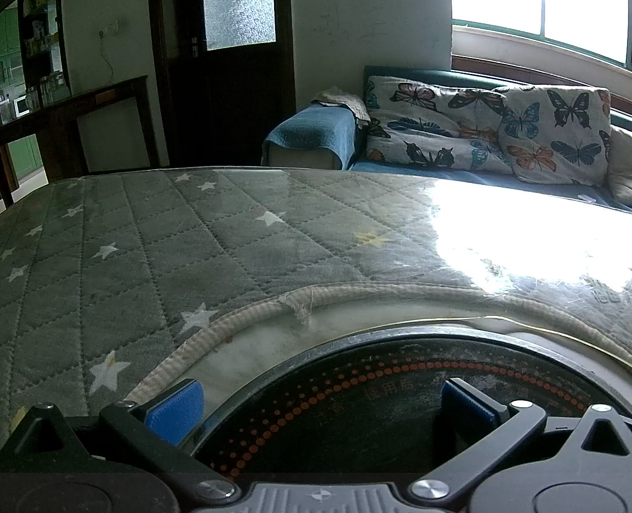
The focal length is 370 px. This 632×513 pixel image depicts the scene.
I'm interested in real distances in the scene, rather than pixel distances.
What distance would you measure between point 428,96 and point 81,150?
226.4cm

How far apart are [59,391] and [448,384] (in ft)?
0.599

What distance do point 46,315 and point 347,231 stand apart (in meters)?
0.219

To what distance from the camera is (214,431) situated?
5.27 inches

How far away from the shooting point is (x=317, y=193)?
32.5 centimetres

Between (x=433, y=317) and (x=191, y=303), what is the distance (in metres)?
0.134

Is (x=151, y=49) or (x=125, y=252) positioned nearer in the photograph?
(x=125, y=252)

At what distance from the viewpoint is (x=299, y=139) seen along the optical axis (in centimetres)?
103.8

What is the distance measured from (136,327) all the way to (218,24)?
2.290 meters

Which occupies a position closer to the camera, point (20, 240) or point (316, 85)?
point (20, 240)

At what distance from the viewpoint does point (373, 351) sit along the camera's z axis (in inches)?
6.75

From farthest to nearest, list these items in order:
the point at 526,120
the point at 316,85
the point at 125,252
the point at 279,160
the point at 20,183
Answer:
the point at 20,183
the point at 316,85
the point at 526,120
the point at 279,160
the point at 125,252

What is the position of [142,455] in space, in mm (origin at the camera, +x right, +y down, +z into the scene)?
(-37, 41, 63)

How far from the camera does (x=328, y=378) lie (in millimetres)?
159

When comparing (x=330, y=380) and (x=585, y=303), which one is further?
(x=585, y=303)

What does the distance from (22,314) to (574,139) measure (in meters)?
1.706

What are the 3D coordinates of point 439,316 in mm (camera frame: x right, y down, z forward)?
(67, 32, 191)

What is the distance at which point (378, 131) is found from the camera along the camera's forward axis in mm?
1366

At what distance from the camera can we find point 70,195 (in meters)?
0.396

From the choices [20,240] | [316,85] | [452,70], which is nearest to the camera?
[20,240]

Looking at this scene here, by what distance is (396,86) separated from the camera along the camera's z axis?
4.598ft

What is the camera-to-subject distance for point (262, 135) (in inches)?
78.85

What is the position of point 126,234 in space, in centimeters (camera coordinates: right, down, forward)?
(-15.9, -2.2, 28.2)
